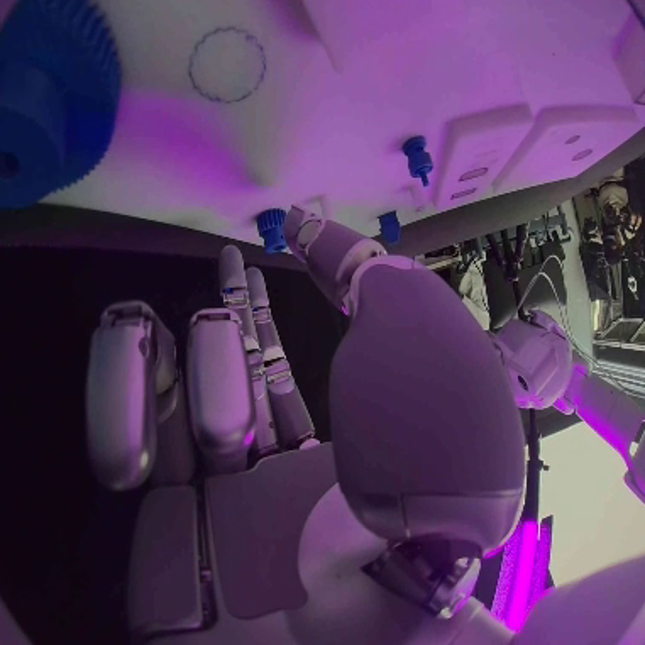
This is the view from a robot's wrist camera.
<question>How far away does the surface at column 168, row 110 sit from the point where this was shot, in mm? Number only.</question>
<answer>51</answer>
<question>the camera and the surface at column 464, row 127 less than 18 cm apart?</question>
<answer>yes</answer>
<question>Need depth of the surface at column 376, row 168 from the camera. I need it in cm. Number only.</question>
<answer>12.7</answer>
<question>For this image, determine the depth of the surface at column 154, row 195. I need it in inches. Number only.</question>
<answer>3.4</answer>
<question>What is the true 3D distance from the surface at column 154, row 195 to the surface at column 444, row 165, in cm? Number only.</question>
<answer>17.0</answer>
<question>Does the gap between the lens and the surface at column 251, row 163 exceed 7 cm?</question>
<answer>yes</answer>
